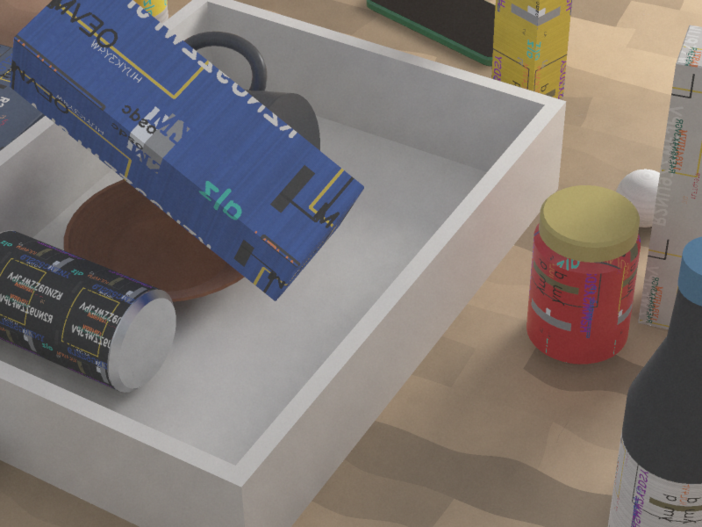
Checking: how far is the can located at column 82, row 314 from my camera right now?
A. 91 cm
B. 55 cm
A

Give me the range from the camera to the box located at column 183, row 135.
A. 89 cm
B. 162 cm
A

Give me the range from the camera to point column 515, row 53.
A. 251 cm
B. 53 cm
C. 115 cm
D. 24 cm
C

